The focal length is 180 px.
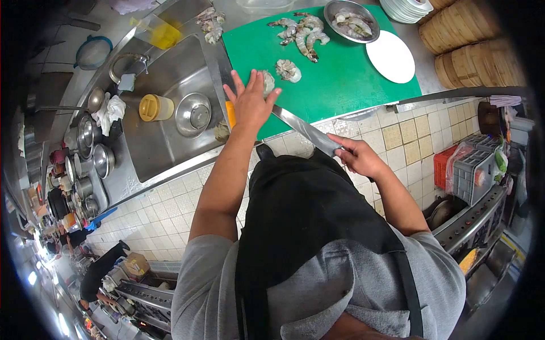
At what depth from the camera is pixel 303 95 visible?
1.466 feet

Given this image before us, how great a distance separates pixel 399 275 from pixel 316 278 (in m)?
0.099

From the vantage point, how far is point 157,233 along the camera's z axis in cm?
172.0

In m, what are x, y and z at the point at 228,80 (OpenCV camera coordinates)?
(-0.136, -0.277, 0.475)

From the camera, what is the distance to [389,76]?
15.15 inches

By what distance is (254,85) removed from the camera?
404 mm

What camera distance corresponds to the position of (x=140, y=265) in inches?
66.21

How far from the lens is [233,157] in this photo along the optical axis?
35.4 cm

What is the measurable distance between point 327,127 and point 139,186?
1276mm

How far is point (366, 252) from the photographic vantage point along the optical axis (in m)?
0.171

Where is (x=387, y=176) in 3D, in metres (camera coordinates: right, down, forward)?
(0.258, 0.013, 0.331)

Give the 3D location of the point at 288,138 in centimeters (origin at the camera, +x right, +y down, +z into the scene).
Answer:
(12.1, -24.2, 130.8)

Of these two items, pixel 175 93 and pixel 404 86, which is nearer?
pixel 404 86

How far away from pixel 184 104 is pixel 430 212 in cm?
224.4

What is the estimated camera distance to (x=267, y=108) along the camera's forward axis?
15.82 inches

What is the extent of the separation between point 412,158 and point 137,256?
347.8cm

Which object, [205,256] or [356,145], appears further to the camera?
[356,145]

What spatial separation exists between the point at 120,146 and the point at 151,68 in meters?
0.477

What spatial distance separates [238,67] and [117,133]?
639 mm

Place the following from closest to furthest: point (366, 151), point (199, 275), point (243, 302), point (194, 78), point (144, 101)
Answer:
point (243, 302), point (199, 275), point (366, 151), point (144, 101), point (194, 78)

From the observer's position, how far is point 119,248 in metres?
2.001

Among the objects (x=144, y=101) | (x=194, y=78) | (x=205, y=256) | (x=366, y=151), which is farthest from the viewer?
(x=194, y=78)

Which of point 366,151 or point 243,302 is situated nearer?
point 243,302
